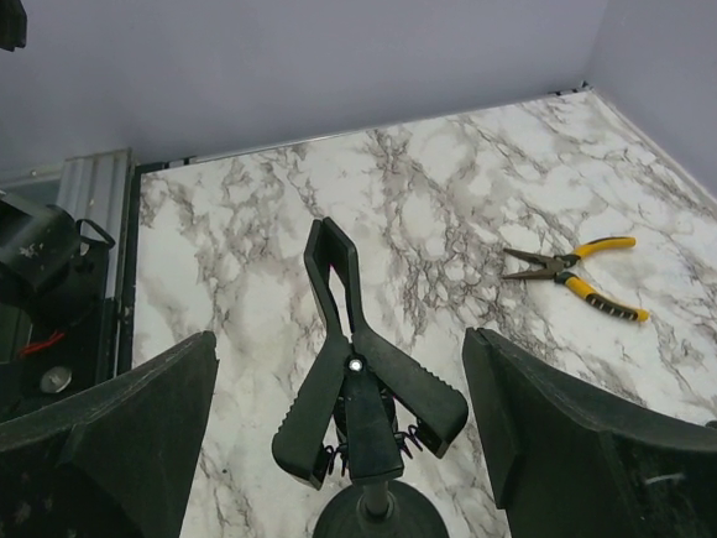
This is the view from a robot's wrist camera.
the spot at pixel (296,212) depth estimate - 62.4 cm.
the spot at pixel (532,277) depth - 53.4 cm.
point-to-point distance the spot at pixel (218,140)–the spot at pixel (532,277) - 49.9 cm.
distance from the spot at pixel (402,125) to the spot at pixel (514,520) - 68.5 cm.
